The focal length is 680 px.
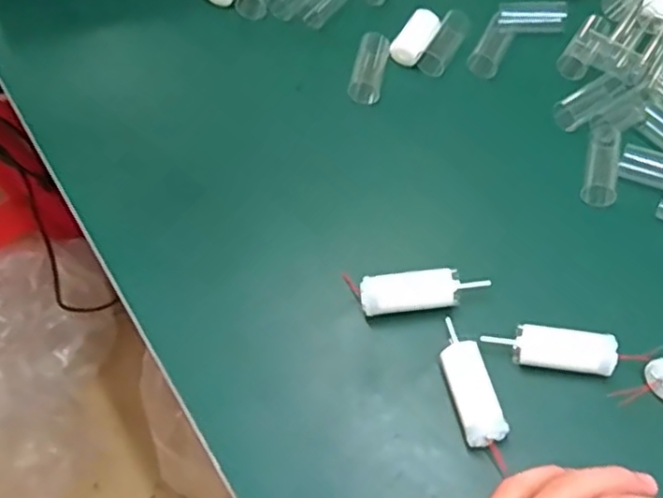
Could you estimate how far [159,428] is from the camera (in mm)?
606

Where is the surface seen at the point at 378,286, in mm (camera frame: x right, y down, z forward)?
(26, 20, 360)

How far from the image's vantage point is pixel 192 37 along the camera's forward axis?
52.5cm

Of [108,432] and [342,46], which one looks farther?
[108,432]

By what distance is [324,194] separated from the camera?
50.7 cm

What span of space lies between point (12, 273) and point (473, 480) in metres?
1.011

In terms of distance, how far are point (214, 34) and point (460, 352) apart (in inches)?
12.46

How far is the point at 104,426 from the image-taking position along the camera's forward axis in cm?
115.8

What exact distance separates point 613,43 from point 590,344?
0.240m

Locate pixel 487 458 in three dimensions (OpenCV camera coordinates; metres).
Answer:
(0.076, 0.101, 0.321)

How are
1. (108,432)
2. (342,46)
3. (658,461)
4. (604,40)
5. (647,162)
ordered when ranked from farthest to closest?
(108,432) > (342,46) > (604,40) > (647,162) > (658,461)

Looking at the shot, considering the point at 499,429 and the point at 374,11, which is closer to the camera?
the point at 499,429

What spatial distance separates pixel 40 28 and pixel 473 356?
16.21 inches

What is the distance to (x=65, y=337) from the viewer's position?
1169 millimetres

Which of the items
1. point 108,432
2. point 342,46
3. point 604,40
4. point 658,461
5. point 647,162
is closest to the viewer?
point 658,461

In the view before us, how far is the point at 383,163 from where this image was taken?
49.0 centimetres

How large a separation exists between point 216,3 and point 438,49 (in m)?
0.171

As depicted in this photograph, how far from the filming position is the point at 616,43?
450 millimetres

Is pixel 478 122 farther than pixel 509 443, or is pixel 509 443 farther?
pixel 478 122

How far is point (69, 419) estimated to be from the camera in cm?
101.9

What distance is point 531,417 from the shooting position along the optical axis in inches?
12.98

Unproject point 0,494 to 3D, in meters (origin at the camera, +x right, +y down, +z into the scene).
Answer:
(-0.412, 0.314, 0.972)

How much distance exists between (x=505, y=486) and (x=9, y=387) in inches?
36.80
